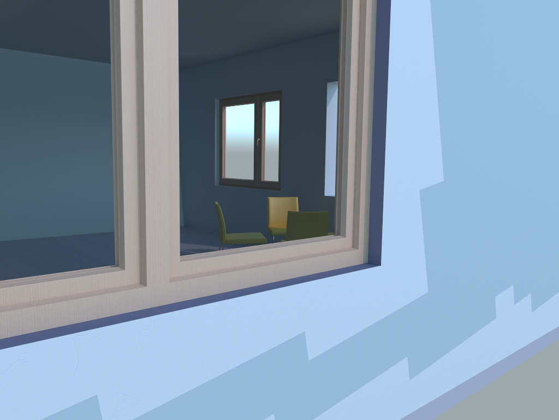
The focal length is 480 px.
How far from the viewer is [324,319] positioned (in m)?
1.74

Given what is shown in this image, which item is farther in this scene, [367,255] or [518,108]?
[518,108]

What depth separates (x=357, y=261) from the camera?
194 centimetres

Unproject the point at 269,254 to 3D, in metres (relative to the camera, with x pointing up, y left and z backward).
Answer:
(-0.15, 0.03, -1.66)

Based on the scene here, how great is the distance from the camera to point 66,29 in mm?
5331

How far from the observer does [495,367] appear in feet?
9.00

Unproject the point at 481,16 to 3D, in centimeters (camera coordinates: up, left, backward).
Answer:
(91, -95, -228)

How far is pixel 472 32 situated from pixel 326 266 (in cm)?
133

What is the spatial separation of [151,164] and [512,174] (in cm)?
212

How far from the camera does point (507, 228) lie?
2.68 meters

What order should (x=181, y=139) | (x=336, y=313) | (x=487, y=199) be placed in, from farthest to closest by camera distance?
1. (x=181, y=139)
2. (x=487, y=199)
3. (x=336, y=313)

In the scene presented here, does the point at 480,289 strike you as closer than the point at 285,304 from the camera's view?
No

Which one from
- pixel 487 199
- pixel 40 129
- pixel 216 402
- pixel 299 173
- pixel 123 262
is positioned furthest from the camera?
pixel 40 129

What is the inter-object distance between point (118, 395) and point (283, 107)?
507 centimetres

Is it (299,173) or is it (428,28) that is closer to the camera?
(428,28)

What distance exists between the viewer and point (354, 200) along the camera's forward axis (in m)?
1.93

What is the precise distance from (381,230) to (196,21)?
380cm

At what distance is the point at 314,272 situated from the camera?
1.78 meters

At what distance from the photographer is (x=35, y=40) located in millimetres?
5866

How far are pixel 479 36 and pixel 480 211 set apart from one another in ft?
2.78

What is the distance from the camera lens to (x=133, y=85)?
50.7 inches

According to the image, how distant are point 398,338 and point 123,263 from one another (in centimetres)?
126

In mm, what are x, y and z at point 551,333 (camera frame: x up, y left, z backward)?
(-840, -1849, -3289)
